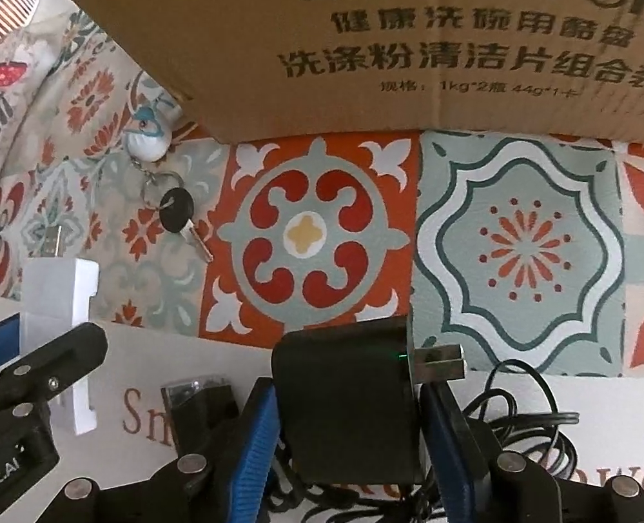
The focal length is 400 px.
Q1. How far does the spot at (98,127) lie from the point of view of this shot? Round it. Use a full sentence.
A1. Looking through the camera, the spot at (98,127) is about 23cm away.

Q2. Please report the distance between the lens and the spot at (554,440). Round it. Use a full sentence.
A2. From the viewpoint of this photo, the spot at (554,440) is 12cm away.

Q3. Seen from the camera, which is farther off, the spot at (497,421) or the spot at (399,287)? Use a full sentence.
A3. Comparing the spot at (497,421) with the spot at (399,287), the object at greater depth is the spot at (399,287).

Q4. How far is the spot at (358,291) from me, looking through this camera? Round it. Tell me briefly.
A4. The spot at (358,291) is at a depth of 16cm.

